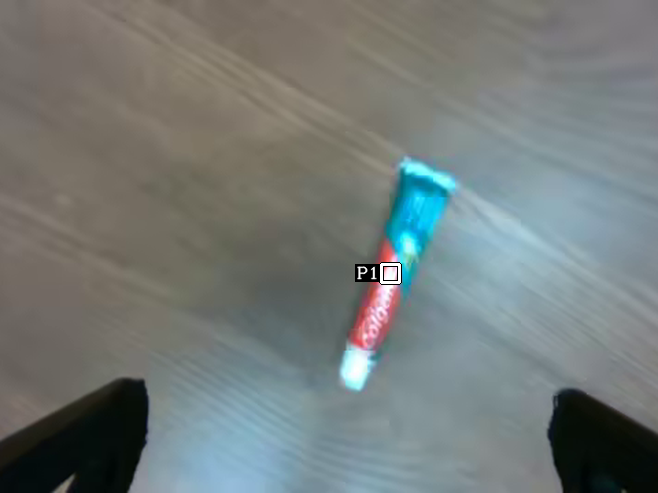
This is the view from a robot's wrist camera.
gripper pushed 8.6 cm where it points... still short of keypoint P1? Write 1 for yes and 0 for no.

1

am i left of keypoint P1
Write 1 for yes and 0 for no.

1

